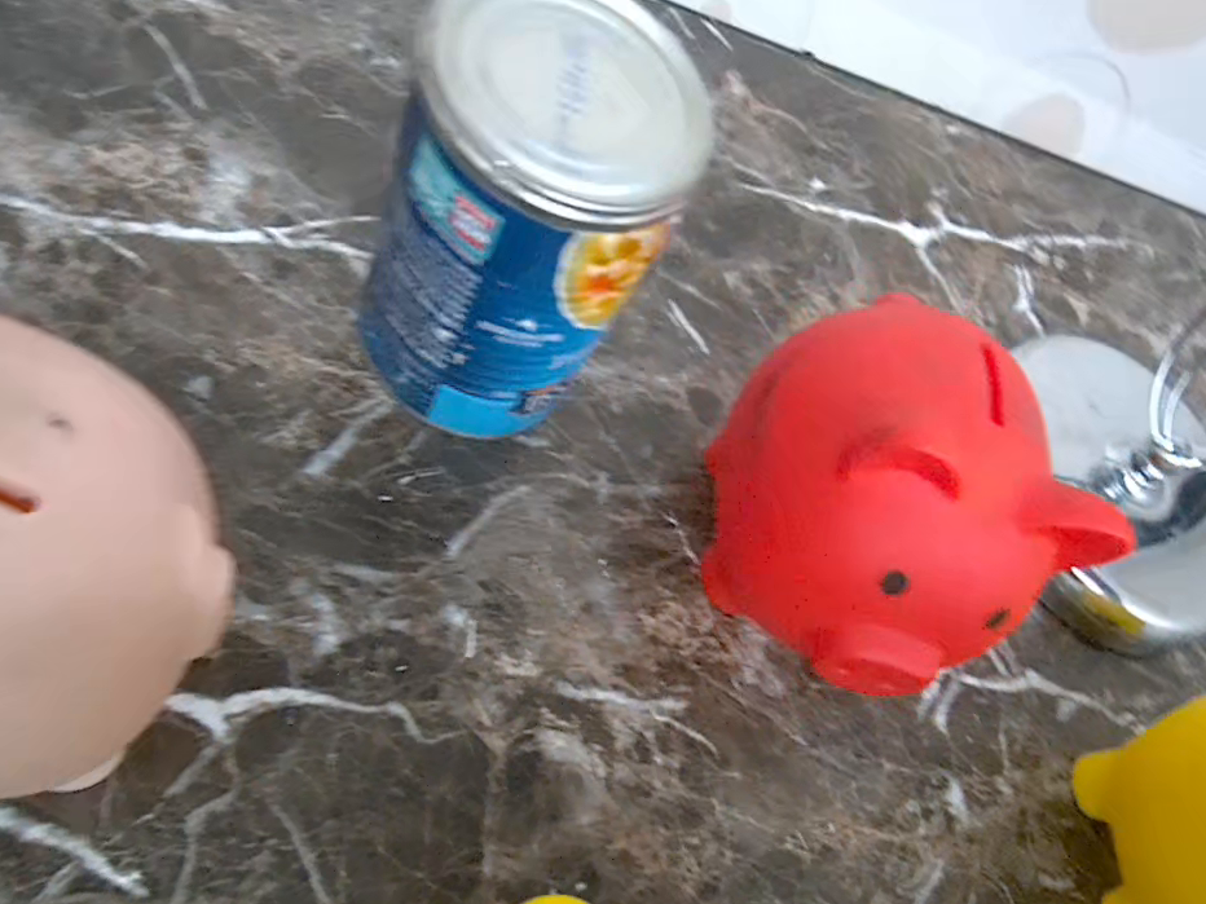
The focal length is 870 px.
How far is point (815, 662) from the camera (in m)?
0.272
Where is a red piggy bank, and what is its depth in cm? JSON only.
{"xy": [901, 524], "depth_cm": 24.2}
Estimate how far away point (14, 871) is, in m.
0.225
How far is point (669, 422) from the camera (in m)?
0.348
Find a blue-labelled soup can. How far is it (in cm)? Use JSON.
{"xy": [555, 141], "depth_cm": 22.7}
